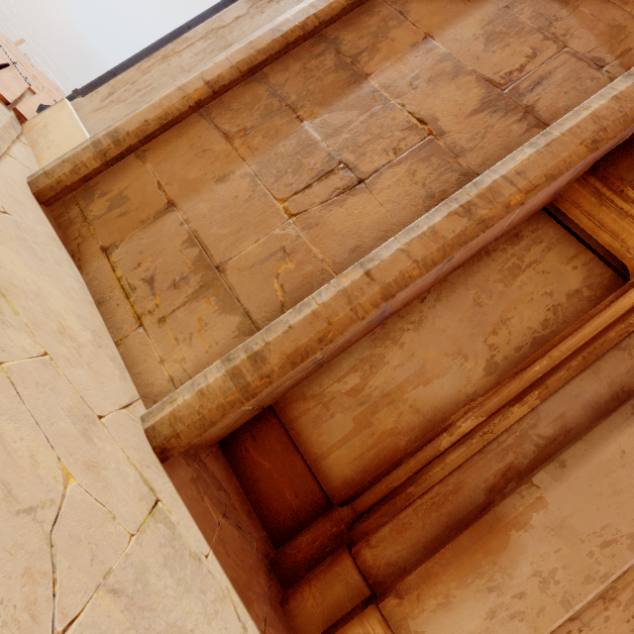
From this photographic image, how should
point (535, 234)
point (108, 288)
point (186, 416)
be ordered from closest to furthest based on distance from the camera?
point (186, 416) < point (108, 288) < point (535, 234)

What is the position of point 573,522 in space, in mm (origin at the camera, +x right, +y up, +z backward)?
(1620, -1301, -2006)

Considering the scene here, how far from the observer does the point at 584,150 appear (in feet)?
7.22

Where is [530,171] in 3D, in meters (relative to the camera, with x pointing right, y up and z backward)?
(1.47, 1.00, -2.19)

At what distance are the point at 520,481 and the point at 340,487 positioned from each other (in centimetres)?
133

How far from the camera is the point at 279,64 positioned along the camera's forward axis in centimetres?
294

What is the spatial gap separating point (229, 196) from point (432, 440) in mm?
2601

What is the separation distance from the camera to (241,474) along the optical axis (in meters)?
2.73

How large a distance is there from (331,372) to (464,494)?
1.35m

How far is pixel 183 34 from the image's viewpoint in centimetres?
380

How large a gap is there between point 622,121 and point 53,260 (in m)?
4.21

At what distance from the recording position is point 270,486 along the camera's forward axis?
2.67 m

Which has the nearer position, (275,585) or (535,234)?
(275,585)

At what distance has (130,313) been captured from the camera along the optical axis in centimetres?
242

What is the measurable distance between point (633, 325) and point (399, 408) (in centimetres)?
192

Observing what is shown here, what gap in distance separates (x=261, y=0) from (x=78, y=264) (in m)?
3.51

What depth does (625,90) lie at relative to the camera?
7.46ft

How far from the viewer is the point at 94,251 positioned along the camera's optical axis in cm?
262

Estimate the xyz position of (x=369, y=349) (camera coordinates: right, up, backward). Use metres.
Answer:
(0.49, -0.30, -2.93)

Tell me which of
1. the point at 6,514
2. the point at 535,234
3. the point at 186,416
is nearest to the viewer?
the point at 6,514

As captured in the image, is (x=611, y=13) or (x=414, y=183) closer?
(x=414, y=183)

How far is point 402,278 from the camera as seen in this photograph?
2.10 metres

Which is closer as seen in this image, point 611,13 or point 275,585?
point 275,585
